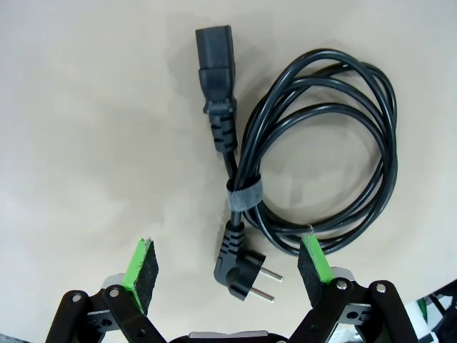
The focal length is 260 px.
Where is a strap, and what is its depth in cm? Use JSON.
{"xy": [244, 195], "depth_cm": 13.9}
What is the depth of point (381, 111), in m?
0.13
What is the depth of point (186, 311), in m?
0.21
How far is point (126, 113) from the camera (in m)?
0.13
